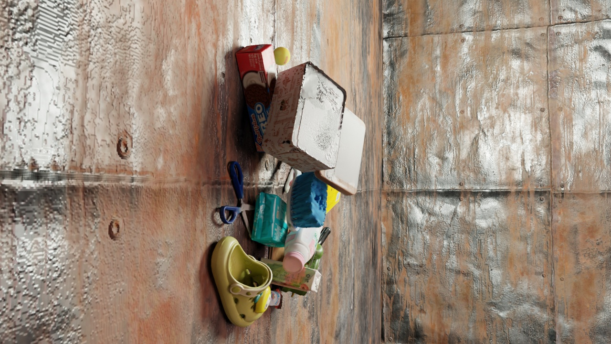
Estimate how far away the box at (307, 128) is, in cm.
87.3
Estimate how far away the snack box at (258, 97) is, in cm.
85.7
